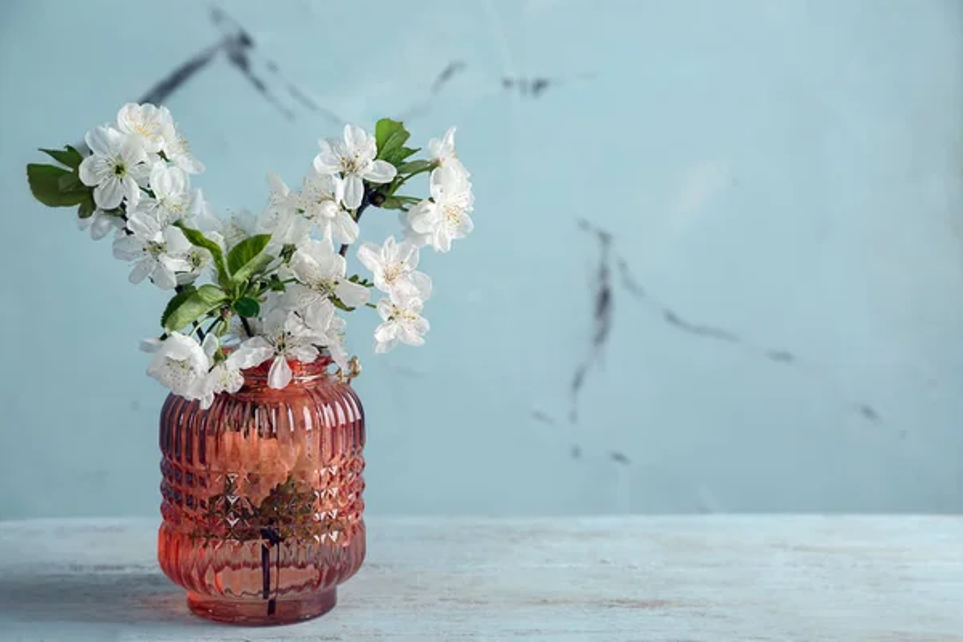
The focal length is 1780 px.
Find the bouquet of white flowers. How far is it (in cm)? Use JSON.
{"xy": [262, 249], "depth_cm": 68.6}
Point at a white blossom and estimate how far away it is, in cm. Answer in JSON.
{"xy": [278, 347], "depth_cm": 70.5}
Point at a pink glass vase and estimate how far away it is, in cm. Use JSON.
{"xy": [264, 496], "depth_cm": 71.8}
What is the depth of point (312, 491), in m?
0.725
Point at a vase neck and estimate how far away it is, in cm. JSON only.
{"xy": [296, 369], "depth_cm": 72.6}
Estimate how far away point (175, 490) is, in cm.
72.9
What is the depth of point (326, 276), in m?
0.701
